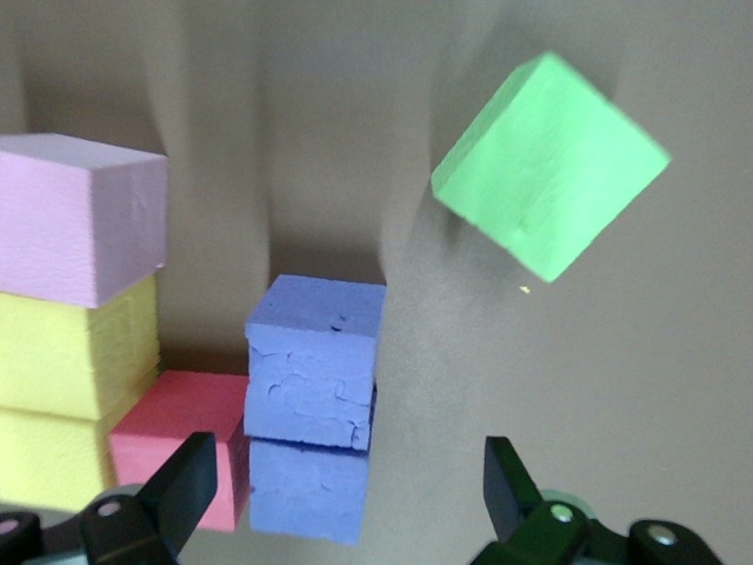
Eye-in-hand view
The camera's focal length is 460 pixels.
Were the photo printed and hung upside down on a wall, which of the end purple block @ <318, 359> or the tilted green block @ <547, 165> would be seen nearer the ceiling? the end purple block
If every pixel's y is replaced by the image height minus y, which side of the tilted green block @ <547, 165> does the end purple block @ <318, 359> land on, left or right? left
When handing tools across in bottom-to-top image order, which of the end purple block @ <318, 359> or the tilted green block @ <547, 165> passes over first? the end purple block
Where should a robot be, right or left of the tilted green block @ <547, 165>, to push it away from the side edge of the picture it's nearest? right
